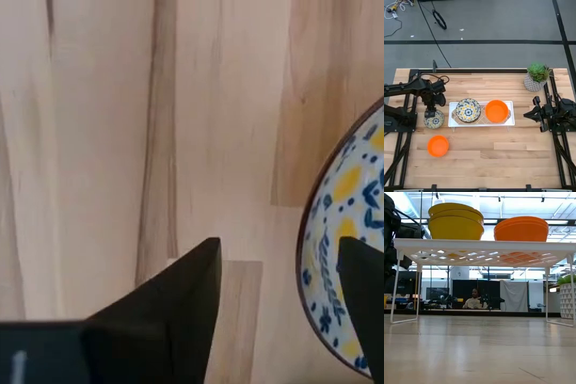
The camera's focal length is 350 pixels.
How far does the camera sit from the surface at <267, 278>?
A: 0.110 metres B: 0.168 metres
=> B
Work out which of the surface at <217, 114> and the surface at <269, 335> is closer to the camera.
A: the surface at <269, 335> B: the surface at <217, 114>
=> B
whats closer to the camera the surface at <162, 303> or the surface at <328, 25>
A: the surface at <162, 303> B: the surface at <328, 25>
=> A
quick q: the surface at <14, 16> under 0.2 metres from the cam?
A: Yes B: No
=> A
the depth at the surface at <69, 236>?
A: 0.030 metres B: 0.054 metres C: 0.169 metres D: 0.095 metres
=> C
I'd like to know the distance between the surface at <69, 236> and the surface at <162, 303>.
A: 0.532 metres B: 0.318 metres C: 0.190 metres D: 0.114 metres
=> D
